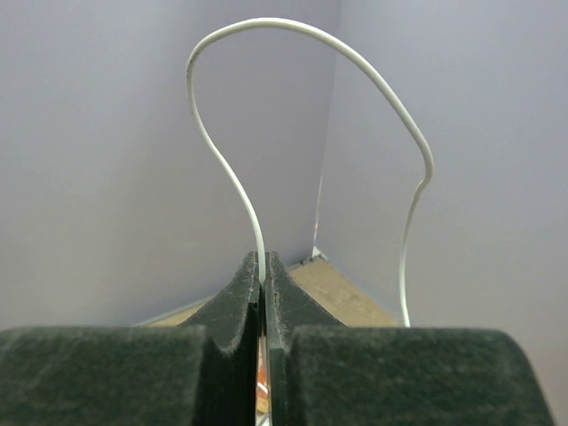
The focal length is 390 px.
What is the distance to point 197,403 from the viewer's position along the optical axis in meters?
0.032

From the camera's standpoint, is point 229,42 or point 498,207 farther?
point 229,42

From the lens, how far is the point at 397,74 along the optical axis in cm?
67.8

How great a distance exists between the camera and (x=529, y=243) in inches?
21.93

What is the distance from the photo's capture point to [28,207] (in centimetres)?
59.4

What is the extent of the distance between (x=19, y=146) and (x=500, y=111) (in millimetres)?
694

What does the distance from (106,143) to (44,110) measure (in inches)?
3.95

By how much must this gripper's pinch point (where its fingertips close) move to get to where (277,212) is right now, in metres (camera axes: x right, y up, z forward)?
(-0.008, 0.018, 0.754)

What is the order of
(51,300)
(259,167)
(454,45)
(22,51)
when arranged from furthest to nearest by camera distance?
(259,167), (51,300), (454,45), (22,51)

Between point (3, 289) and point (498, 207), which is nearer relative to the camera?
point (498, 207)

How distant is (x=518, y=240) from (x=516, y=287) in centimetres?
7.4

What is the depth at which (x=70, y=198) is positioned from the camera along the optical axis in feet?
2.048

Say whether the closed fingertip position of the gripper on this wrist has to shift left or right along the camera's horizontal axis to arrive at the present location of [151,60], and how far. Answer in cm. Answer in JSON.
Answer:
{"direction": "left", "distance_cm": 20.2}

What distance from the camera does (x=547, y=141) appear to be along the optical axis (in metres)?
0.507

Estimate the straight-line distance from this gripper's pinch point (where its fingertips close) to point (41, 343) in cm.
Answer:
11.8

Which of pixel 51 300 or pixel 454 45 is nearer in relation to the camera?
pixel 454 45

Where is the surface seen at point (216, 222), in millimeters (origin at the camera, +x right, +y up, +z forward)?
(-145, -20, 816)

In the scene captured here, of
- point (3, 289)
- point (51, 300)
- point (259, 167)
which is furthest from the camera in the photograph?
point (259, 167)

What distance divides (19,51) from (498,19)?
2.105 ft

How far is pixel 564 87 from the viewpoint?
477 mm

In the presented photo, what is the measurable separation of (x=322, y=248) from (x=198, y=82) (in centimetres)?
52.5

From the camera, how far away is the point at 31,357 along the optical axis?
0.031m

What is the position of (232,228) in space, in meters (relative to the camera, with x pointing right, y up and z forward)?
(-0.115, -0.034, 0.848)

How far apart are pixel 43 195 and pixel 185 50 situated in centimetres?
33.0

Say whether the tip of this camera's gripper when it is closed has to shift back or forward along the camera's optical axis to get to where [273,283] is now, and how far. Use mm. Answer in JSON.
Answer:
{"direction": "back", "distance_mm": 43}

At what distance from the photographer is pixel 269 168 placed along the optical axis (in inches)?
32.82

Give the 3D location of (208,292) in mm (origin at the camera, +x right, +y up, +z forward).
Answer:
(-177, -185, 888)
